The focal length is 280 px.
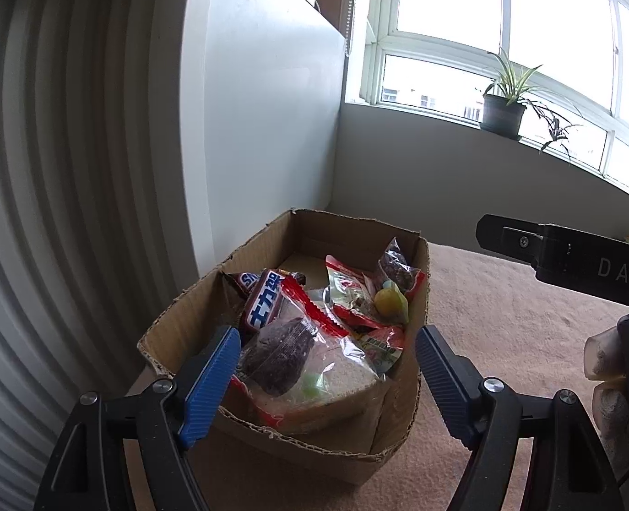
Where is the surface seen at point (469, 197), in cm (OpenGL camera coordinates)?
(46.4, 17.4, -74.1)

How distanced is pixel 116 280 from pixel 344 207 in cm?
70.4

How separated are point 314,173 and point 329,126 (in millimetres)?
150

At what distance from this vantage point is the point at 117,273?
29.4 cm

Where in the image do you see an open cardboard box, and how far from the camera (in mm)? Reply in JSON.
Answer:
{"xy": [187, 311], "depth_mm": 193}

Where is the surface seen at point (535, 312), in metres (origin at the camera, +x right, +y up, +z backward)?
(0.285, -0.076, -0.278)

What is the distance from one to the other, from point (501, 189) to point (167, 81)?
86.1 cm

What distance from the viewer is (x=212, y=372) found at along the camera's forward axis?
0.08 meters

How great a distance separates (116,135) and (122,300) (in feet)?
0.68

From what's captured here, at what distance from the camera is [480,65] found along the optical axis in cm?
102.9

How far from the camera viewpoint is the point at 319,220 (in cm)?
33.8

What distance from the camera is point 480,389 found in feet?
0.22

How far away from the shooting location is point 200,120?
215mm

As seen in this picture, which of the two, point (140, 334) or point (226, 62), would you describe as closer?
point (226, 62)

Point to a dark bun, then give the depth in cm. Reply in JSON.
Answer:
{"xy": [283, 357], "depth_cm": 13.9}

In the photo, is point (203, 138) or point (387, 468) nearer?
point (387, 468)

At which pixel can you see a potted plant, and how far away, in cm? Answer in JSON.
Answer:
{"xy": [505, 105], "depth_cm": 58.1}

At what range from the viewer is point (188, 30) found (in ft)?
0.50

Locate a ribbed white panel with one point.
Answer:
(59, 178)

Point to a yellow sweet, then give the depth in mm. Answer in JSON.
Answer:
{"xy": [388, 302], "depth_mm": 242}

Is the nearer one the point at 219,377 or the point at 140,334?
the point at 219,377

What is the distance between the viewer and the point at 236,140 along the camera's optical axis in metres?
0.29
